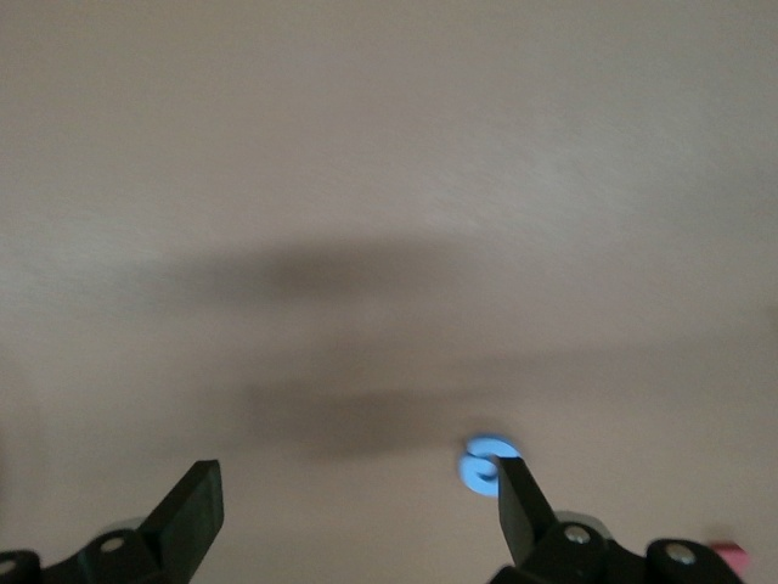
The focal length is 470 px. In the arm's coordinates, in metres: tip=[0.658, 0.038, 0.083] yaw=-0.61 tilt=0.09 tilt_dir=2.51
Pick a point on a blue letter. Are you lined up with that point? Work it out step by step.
Blue letter: at (488, 467)
Where the gripper would land: (385, 386)
Gap right in the image ≈ 0.054 m
Gap up in the image ≈ -0.043 m
Image right, in the arm's axes = (cos(yaw), sin(yaw)) = (cos(-0.61), sin(-0.61)) = (0.820, -0.573)
Image up, in the arm's axes = (-sin(yaw), cos(yaw)) = (0.573, 0.820)
Move = gap right × image right + gap up × image up = 0.054 × (0.820, -0.573) + (-0.043) × (0.573, 0.820) = (0.020, -0.066) m
New position = tip + move = (0.658, 0.038) + (0.020, -0.066) = (0.678, -0.028) m
Distance to move = √(0.020² + (-0.066)²) = 0.069 m
Lined up (within 0.02 m)? 0.069 ≥ 0.02, so no
